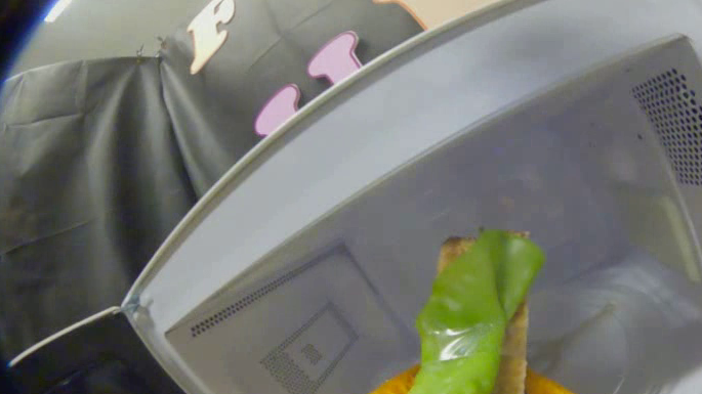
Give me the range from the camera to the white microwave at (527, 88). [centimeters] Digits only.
6.9
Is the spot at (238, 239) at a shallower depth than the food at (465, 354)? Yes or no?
no
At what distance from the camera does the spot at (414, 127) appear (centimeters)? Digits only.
8.1
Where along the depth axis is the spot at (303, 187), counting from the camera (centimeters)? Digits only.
9.7
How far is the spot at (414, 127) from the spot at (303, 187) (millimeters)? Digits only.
37
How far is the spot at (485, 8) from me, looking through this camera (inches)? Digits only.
2.7
